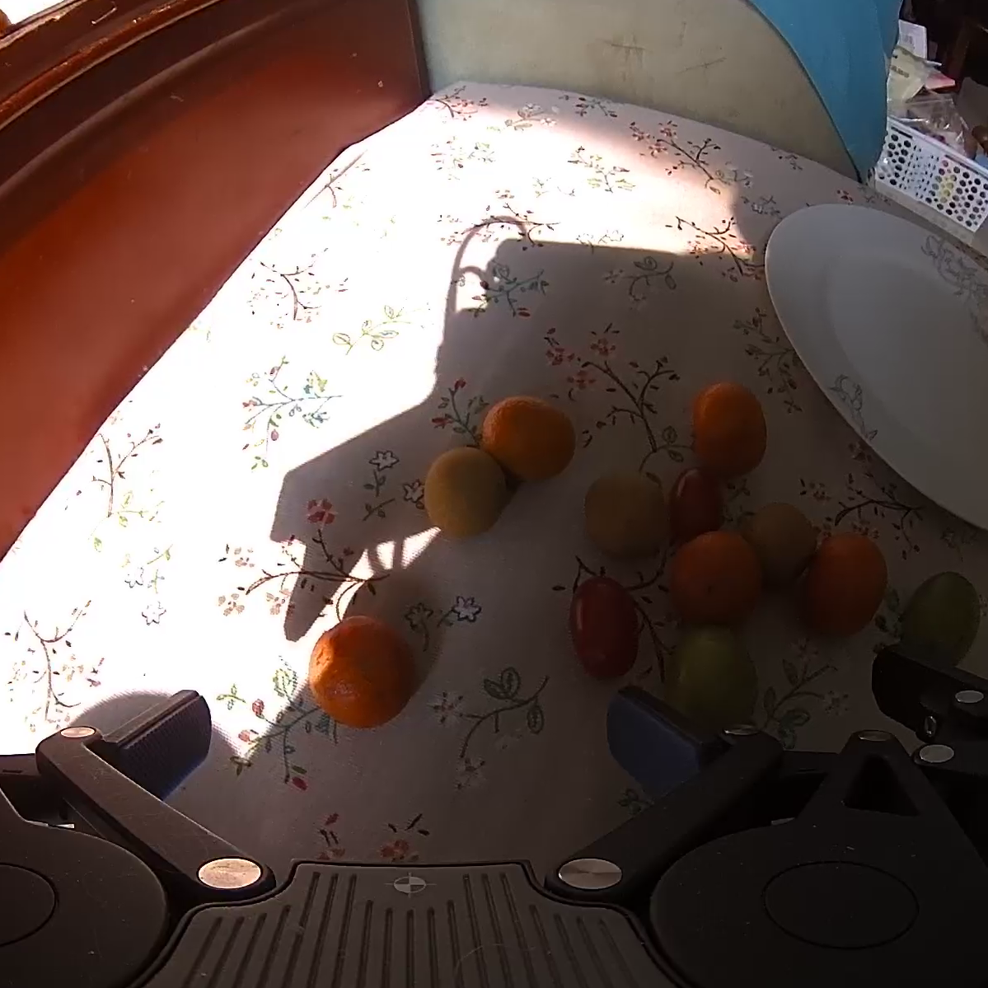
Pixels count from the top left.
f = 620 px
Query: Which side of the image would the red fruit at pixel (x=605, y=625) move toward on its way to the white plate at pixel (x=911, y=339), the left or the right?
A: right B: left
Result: A
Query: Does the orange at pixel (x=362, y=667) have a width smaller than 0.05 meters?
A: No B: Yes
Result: B
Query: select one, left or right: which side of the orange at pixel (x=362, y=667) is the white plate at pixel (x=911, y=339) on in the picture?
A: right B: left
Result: A
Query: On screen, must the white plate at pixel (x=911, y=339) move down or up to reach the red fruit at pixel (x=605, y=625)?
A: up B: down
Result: B
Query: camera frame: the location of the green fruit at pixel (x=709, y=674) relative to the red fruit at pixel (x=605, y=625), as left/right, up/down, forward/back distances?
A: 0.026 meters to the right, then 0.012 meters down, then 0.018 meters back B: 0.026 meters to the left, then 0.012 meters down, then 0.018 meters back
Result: A
